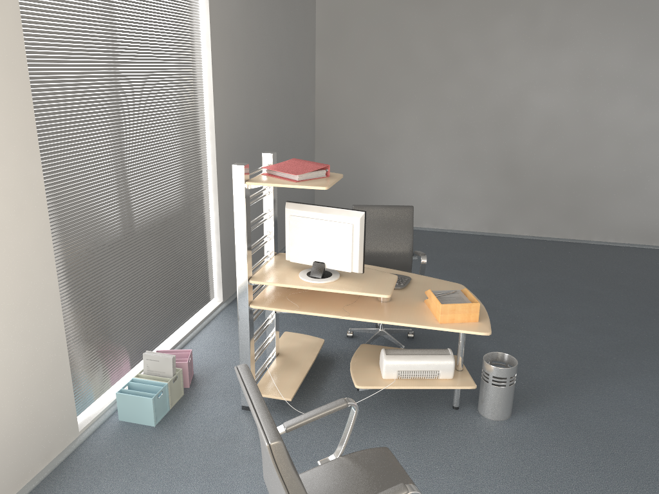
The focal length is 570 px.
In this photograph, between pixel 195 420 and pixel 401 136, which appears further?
pixel 401 136

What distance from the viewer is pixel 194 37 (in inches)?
172

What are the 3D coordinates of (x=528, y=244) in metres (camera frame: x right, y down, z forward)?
(2.49, -0.04, 7.13)

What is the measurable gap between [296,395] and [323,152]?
14.9 feet

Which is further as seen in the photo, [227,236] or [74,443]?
[227,236]

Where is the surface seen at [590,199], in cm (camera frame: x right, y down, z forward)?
(323, -59, 706)

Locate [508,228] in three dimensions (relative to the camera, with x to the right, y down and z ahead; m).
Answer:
(2.33, -0.24, 7.41)

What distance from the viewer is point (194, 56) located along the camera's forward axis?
440 centimetres

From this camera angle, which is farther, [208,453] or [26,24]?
[208,453]

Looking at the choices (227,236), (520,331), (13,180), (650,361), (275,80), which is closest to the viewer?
(13,180)

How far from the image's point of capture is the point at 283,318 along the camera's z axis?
4941 millimetres

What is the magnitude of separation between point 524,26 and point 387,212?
3.68m

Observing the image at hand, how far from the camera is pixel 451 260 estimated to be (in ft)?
21.3

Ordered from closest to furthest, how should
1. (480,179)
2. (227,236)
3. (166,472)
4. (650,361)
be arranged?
(166,472) < (650,361) < (227,236) < (480,179)

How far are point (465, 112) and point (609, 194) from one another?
2.02 metres

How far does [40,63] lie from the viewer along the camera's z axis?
2.87 m

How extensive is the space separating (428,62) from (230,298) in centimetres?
391

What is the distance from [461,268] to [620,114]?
2716mm

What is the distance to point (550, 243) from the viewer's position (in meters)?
7.17

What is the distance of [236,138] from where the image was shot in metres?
5.14

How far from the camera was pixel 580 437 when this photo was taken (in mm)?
3403

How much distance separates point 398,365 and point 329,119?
15.8 feet

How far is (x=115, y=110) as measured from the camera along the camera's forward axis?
3.49m
